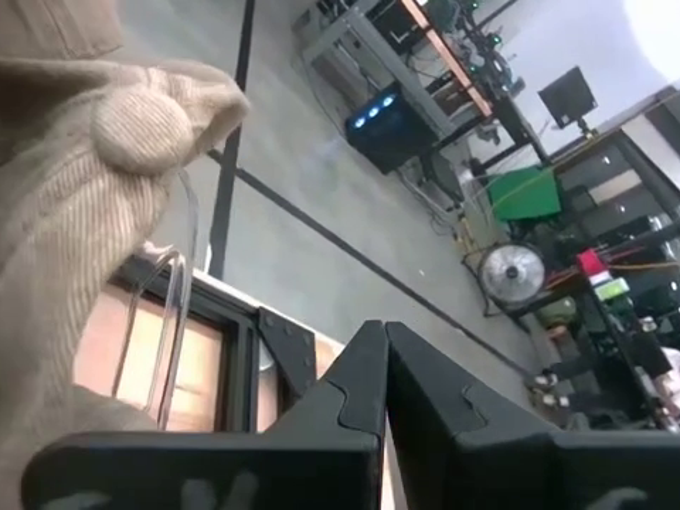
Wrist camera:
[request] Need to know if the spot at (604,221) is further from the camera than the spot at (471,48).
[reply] yes
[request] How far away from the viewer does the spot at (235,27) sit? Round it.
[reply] approximately 2.6 metres
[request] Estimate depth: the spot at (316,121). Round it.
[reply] approximately 2.9 metres
